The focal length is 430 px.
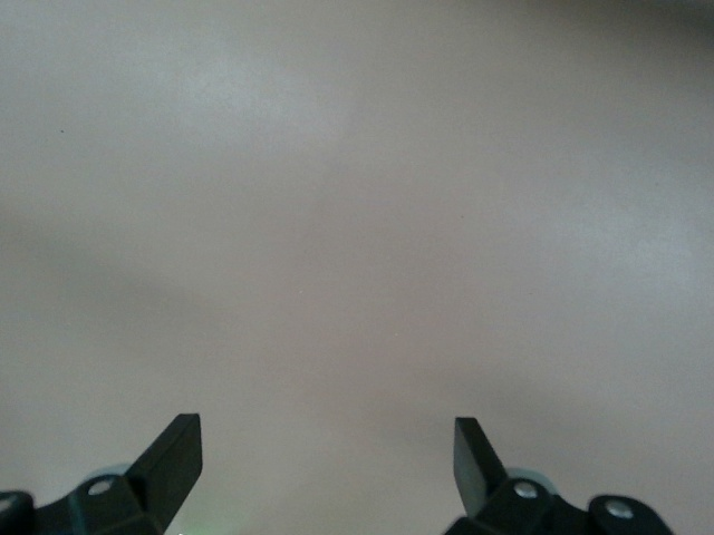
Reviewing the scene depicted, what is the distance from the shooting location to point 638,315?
0.534 meters

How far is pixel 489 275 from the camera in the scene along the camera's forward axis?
541 mm

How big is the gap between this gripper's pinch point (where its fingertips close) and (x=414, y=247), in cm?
39.7

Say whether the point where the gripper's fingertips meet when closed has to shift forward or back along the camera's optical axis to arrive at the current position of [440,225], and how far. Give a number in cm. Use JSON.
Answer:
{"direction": "forward", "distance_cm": 37.4}

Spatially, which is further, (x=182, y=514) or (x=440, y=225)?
(x=182, y=514)

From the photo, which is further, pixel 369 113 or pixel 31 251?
pixel 31 251

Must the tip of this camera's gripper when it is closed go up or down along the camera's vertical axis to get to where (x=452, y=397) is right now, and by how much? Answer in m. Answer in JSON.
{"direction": "down", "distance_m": 0.107}

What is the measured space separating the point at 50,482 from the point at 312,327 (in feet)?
1.472

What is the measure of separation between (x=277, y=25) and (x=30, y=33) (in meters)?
0.317

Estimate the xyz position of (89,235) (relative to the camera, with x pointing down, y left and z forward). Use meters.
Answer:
(-0.045, 0.358, 0.568)

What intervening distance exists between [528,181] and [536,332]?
7.48 inches

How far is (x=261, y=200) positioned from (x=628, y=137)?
453 mm

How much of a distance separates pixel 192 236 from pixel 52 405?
0.318m

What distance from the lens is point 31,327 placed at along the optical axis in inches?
23.15

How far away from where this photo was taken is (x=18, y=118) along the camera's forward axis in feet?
1.826

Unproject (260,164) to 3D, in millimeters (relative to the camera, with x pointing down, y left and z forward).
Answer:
(-132, 125, 543)

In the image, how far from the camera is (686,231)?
520mm

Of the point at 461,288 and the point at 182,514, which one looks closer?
the point at 461,288

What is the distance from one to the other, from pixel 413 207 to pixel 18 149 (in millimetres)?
521

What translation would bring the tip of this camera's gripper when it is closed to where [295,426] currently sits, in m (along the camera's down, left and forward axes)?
(0.152, 0.076, 0.416)

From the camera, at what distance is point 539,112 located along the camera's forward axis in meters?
0.515

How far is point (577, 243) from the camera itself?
530mm

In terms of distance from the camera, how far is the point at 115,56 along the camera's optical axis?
0.540 m

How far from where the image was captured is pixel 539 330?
1.785ft

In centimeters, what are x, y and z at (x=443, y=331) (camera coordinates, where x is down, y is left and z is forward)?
(8.0, -10.7, 55.2)
